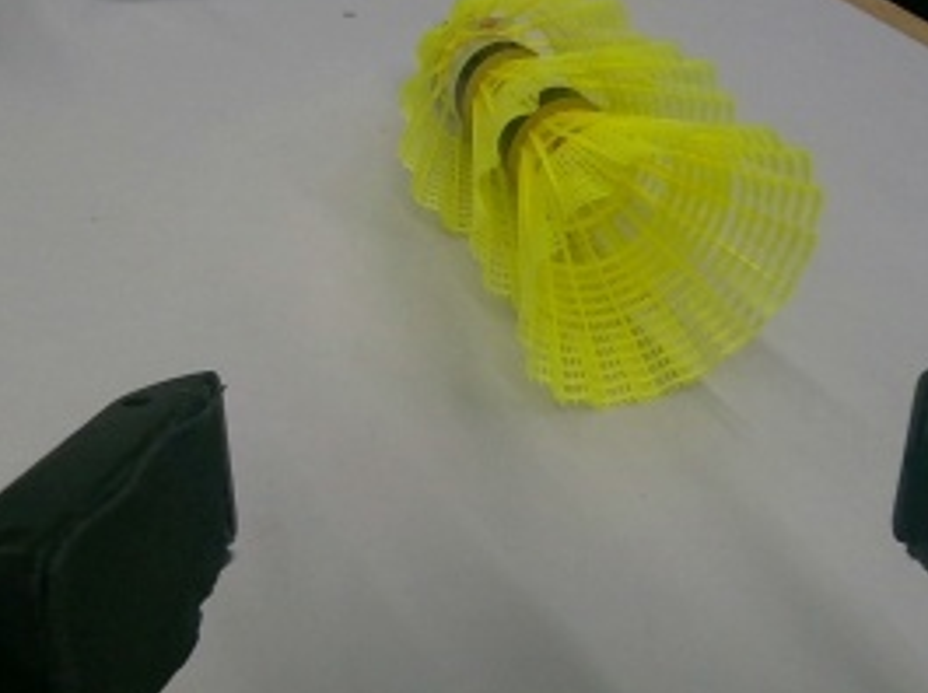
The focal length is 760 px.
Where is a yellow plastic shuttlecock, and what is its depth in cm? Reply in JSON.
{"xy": [628, 274], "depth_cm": 18.1}
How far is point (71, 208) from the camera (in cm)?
17.7
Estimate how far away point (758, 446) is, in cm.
16.8
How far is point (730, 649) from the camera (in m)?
0.14
